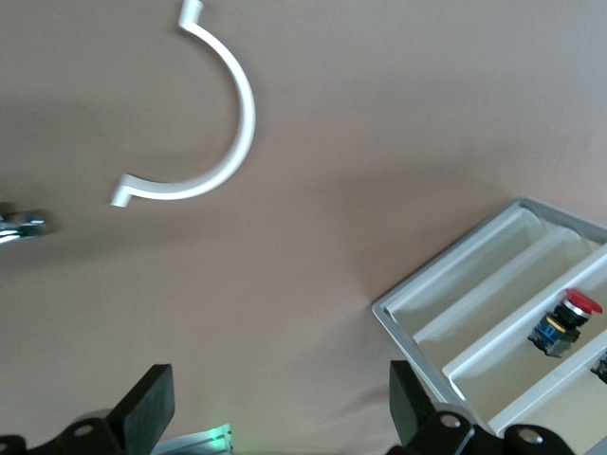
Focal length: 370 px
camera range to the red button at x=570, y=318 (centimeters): 40.8
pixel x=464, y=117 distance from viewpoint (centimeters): 45.1
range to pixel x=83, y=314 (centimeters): 40.2
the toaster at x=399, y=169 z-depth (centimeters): no toaster in this image
